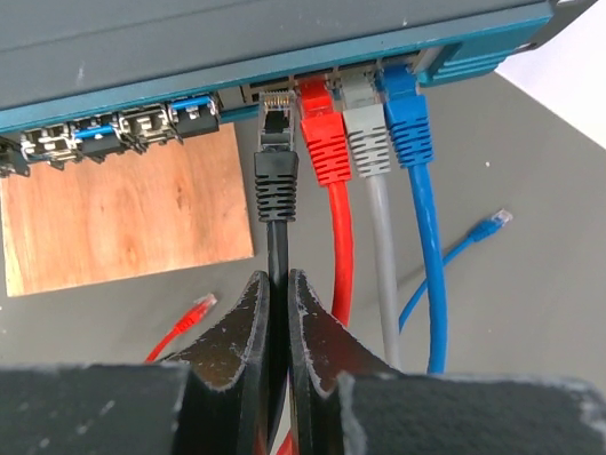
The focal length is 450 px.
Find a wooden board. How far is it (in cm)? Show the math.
Location: (161, 209)
Opposite edges: (2, 230), (243, 190)
Apparent span = √((243 − 2)² + (230 − 190)²) = 244 px
True span ≈ 22.3 cm
Depth = focal length × true span ÷ apparent span = 450 × 22.3 ÷ 244 = 41.1 cm
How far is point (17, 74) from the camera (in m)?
0.12
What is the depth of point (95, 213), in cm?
41.0
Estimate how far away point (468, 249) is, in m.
0.43
